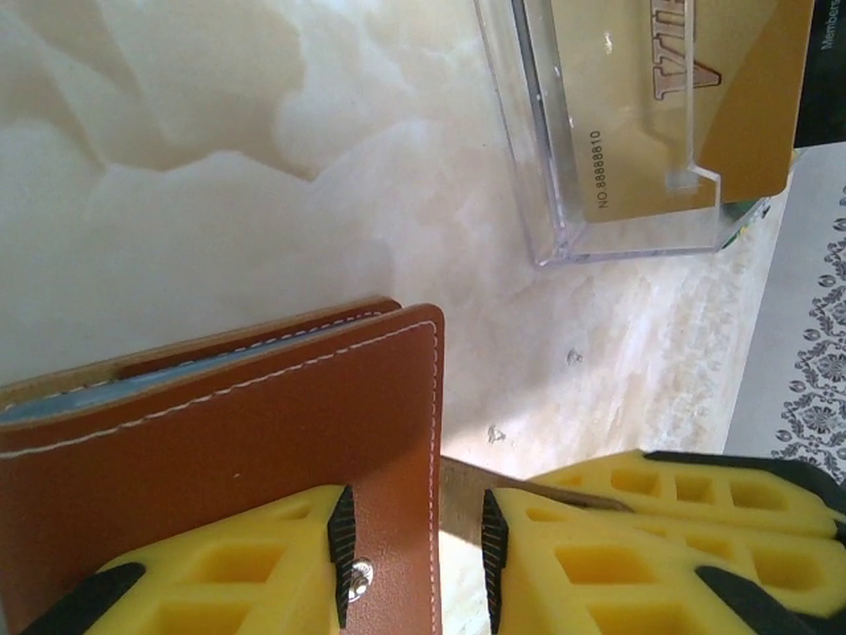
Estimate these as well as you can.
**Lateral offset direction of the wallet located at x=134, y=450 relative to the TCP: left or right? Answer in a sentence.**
Measured against the claw, the wallet located at x=134, y=450 lies left.

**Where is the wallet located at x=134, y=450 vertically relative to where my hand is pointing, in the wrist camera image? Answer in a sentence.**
Relative to where the jaws point in the wrist view, the wallet located at x=134, y=450 is 1.1 inches up.

